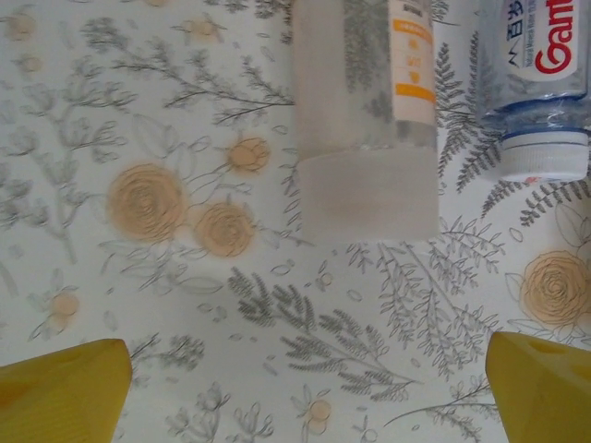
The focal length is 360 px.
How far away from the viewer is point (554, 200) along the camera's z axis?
18.6 cm

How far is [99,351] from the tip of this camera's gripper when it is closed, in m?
0.050

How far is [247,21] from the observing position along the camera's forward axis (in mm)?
181

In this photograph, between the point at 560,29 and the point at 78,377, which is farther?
the point at 560,29

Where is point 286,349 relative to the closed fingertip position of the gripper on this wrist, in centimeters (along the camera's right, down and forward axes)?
(-0.8, 3.0, 8.8)

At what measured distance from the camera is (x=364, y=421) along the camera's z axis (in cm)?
18.3

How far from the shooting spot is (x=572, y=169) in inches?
5.76

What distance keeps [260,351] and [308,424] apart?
4.5 centimetres

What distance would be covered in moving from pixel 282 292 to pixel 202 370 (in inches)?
2.22

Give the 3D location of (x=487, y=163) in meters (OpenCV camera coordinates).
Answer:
(0.097, -0.030, 0.185)

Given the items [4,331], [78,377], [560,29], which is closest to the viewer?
[78,377]

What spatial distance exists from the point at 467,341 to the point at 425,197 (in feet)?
0.314

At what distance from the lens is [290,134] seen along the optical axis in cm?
18.2

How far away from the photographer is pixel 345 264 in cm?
18.3

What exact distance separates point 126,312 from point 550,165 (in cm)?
20.5

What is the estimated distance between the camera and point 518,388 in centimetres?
8.1

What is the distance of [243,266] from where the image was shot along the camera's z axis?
18.1 cm

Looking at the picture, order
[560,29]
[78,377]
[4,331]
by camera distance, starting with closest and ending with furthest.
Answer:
1. [78,377]
2. [560,29]
3. [4,331]

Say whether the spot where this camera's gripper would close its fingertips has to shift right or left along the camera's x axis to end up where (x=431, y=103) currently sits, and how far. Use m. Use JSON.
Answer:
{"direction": "right", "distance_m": 0.047}

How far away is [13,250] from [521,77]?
0.244m

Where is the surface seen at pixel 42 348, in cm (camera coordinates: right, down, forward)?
(-12.8, 6.3, 17.8)

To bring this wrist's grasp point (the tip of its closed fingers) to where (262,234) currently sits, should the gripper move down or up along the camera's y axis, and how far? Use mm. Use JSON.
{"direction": "up", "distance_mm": 28}

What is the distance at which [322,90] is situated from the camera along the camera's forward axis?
14.3 cm

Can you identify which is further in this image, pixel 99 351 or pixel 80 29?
pixel 80 29

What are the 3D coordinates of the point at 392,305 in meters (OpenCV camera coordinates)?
(0.048, 0.043, 0.184)

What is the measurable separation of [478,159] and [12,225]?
0.238 metres
